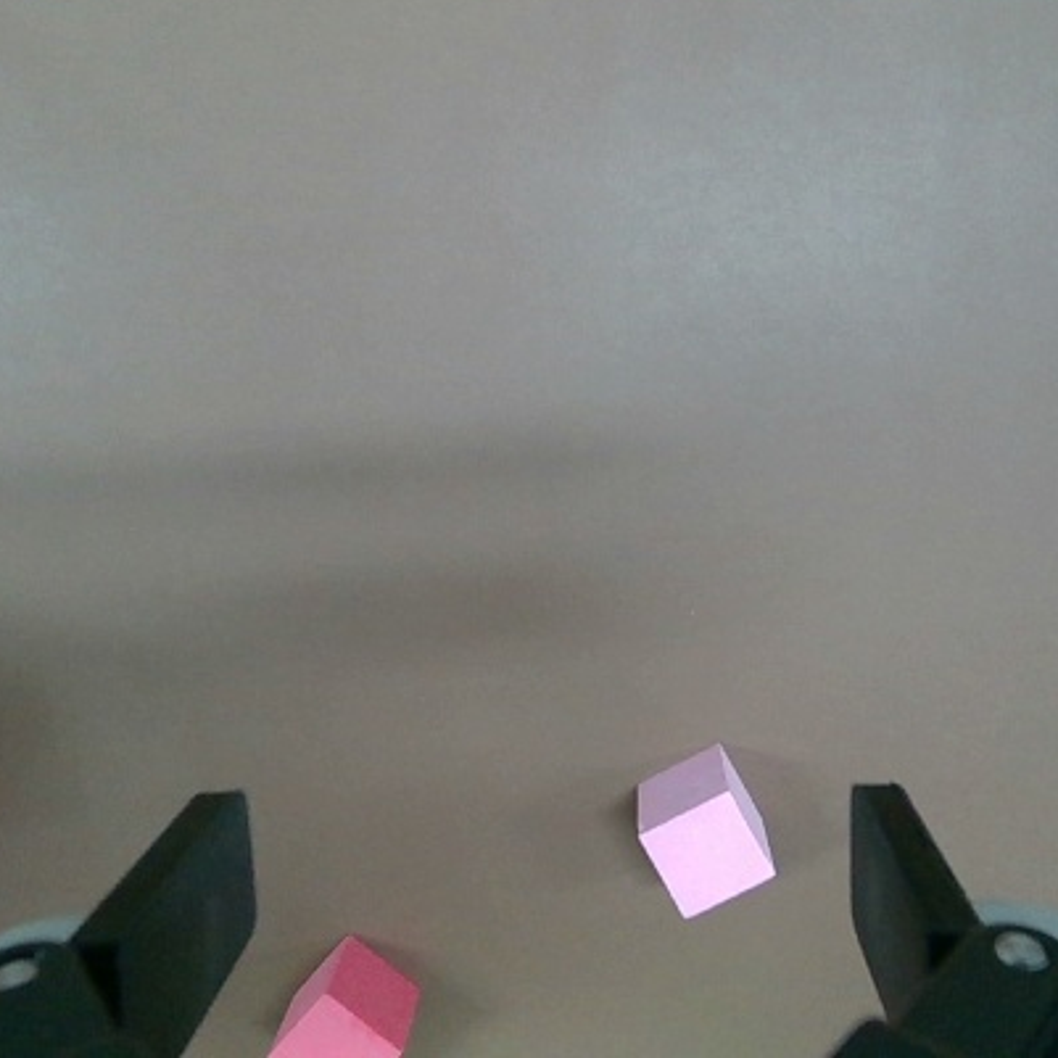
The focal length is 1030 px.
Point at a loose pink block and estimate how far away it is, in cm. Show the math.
Position in the image: (705, 832)
Edge pixels: (670, 769), (733, 894)
Span in the image = √((733 - 670)² + (894 - 769)²) = 140 px
Actual span ≈ 7.9 cm
Depth = focal length × actual span / span in the image = 1030 × 7.9 / 140 = 58.1 cm
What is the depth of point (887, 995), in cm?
13.4
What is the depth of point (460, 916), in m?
0.656
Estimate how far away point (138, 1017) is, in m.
0.088
